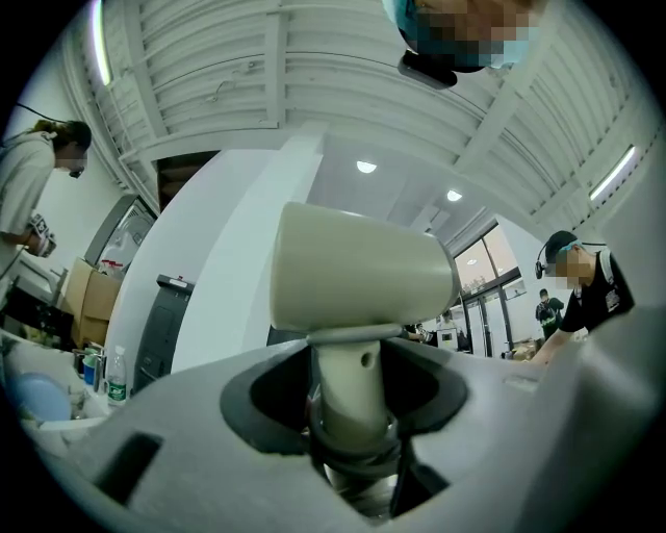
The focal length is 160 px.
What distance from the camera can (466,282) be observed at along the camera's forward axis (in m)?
4.999

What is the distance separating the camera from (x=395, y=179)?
460.2 centimetres

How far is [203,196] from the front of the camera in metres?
0.984

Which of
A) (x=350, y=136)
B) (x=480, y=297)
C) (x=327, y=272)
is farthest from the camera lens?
(x=480, y=297)

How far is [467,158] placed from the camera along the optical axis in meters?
1.163

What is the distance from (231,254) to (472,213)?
711.5 centimetres

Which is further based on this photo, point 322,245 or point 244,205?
point 244,205

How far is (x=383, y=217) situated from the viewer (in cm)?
585.8

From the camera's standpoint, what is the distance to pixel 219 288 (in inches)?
16.33

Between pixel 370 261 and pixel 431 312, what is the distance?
52 mm

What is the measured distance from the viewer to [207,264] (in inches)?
17.33

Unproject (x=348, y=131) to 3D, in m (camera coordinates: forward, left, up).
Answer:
(1.179, -0.098, 1.208)

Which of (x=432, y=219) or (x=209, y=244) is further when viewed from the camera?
(x=432, y=219)

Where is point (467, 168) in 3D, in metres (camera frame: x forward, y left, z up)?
(1.248, -1.410, 1.043)

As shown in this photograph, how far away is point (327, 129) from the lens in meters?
1.118

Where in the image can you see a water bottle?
(116,373)

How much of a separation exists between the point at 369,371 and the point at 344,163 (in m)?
5.403

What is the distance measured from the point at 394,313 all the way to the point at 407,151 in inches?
65.52
